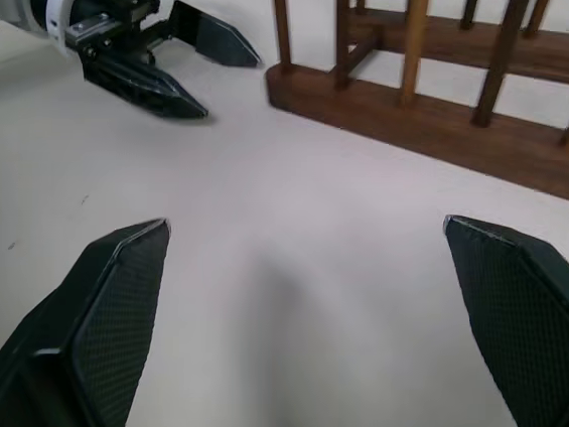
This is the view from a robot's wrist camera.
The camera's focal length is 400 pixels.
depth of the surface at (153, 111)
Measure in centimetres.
25.0 cm

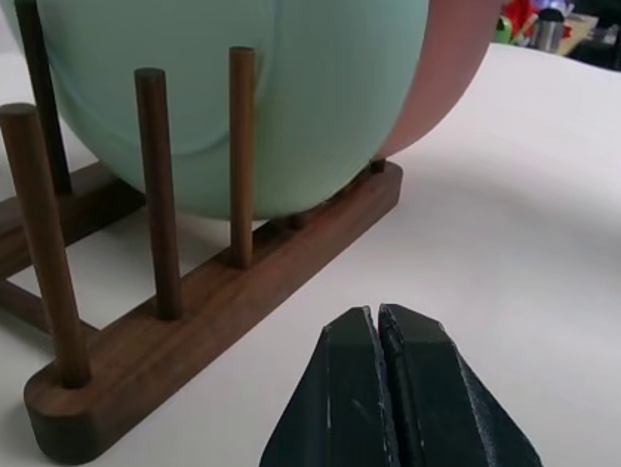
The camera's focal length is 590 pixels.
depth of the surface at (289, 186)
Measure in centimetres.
20.9 cm

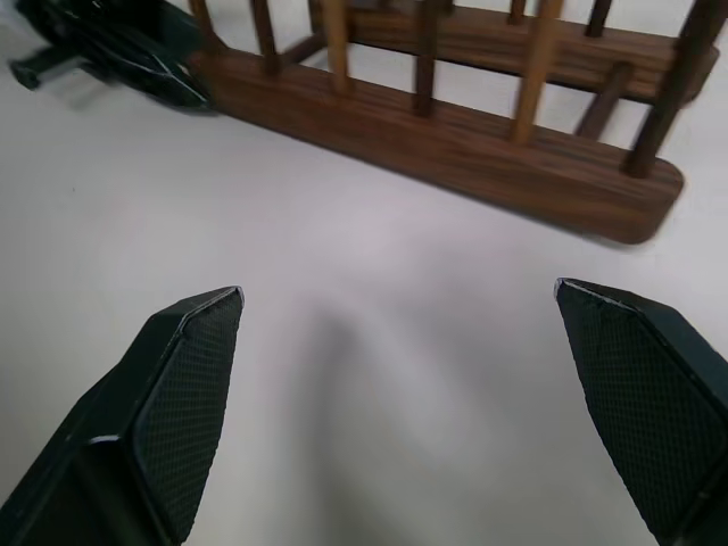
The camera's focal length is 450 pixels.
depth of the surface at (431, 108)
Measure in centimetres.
17.9 cm

